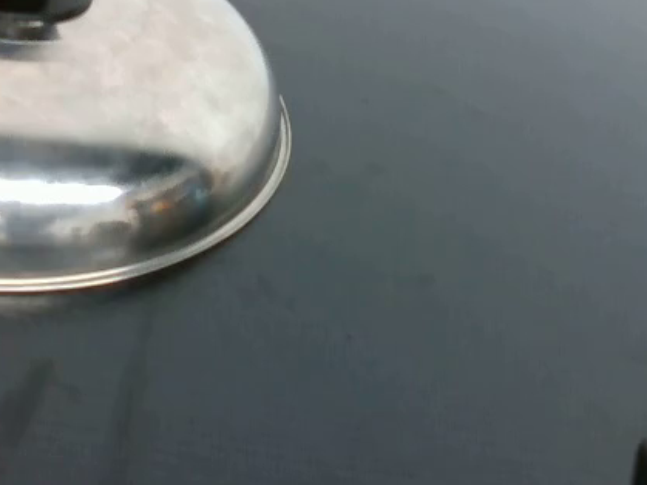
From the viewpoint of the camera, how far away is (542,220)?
0.395m

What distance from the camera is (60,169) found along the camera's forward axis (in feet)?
0.990

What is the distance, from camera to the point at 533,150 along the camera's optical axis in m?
0.436

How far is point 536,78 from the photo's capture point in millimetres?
489

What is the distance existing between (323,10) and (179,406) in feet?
0.899

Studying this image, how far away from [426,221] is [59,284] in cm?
14.8

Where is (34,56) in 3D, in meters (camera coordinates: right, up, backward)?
(-0.098, 0.063, -0.320)

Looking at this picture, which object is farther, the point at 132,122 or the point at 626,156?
the point at 626,156

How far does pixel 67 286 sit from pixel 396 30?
0.846 feet

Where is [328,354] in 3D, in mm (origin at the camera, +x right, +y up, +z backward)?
(2, -37, -310)

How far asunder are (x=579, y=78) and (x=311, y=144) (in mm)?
182

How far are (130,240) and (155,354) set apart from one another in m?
0.043

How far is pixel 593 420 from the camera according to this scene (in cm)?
31.6

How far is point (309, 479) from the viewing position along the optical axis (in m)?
0.273

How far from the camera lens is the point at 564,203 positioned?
16.10 inches

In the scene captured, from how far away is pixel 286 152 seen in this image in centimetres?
38.8

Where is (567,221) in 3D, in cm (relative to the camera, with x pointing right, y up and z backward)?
(10.4, 0.9, -40.0)

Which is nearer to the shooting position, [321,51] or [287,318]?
[287,318]

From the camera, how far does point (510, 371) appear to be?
1.063 ft

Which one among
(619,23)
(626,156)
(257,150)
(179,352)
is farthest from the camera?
(619,23)

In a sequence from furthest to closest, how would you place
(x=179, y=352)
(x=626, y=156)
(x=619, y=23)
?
(x=619, y=23), (x=626, y=156), (x=179, y=352)

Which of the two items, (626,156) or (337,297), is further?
(626,156)

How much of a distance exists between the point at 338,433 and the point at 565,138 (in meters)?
0.226
